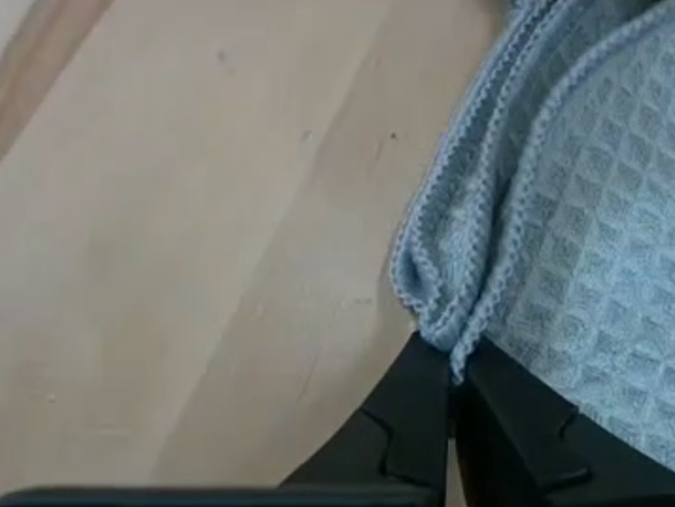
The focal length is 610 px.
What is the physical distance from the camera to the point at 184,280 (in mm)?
112

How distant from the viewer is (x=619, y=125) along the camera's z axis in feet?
0.419

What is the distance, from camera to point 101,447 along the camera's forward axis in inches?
4.15

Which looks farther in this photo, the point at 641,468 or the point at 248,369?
the point at 248,369

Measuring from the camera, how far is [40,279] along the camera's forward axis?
0.351ft

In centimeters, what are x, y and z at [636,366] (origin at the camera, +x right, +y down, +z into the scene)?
(6.0, 2.3, 11.8)

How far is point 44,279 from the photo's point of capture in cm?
10.7

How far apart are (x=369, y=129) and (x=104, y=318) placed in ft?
0.200

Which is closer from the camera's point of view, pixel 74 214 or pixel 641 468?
pixel 641 468

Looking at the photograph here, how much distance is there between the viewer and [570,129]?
0.408ft

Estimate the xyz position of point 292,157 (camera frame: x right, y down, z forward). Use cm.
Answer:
(-0.9, -1.8, 12.0)

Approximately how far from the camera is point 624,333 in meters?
0.118

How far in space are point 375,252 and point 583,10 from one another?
0.069 meters

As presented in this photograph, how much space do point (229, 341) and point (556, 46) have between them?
0.089 meters

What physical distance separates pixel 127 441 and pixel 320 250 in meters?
0.047

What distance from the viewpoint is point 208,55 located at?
120 millimetres

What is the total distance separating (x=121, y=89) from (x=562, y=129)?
8.6 centimetres

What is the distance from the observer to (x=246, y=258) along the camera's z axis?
115 mm

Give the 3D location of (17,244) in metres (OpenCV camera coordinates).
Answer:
(-0.053, -0.001, 0.107)

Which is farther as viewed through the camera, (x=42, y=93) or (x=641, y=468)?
(x=42, y=93)

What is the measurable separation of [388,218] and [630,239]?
0.051 meters
